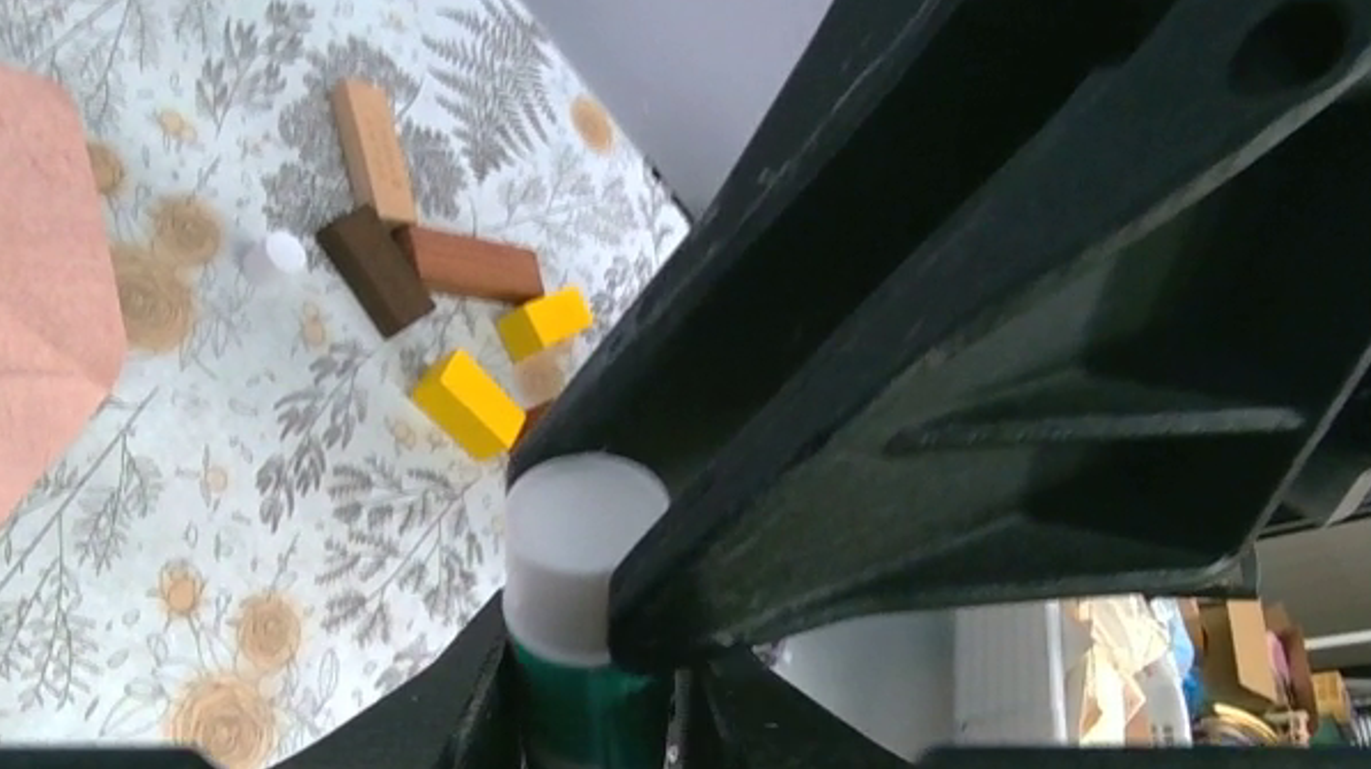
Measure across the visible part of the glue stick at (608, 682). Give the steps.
True span ≈ 1.8 cm
Endpoints: (519, 684), (671, 681)
Apparent span = √((671 - 519)² + (684 - 681)²) = 152 px
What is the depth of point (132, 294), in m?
0.39
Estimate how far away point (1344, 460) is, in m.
0.12
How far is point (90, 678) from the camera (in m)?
0.34
